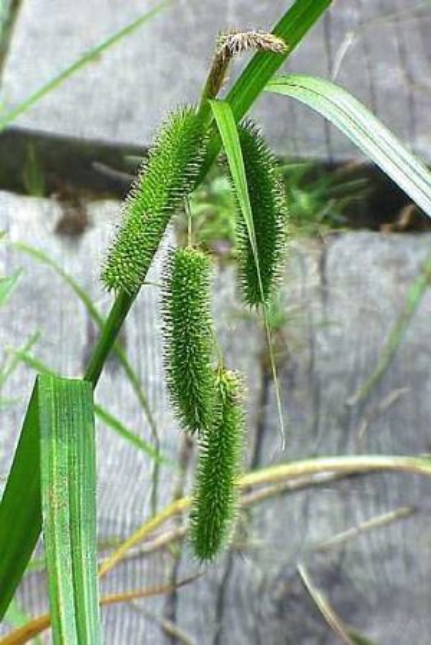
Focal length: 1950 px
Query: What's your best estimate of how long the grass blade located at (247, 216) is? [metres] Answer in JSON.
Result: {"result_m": 0.079}
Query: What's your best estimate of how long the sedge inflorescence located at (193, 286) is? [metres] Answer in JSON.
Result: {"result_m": 0.127}
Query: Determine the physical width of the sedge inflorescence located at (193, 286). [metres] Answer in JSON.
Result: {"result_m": 0.040}
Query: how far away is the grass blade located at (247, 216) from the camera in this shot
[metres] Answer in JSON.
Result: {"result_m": 0.436}
